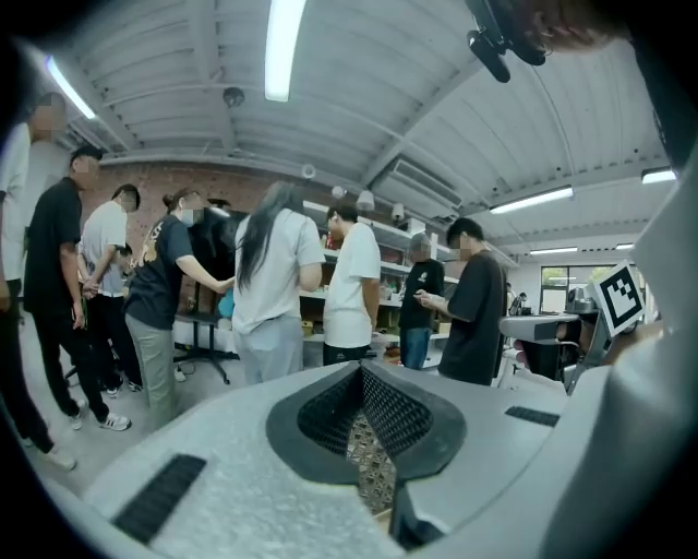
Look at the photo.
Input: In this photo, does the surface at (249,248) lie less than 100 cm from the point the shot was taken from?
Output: yes
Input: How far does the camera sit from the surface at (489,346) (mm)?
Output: It's 597 mm away.
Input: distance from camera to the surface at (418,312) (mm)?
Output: 1275 mm or so.
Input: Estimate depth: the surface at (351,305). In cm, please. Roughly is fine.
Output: Maybe 80 cm.
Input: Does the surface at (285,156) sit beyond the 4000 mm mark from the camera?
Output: no
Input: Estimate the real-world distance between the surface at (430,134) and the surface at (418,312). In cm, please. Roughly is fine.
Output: About 185 cm.
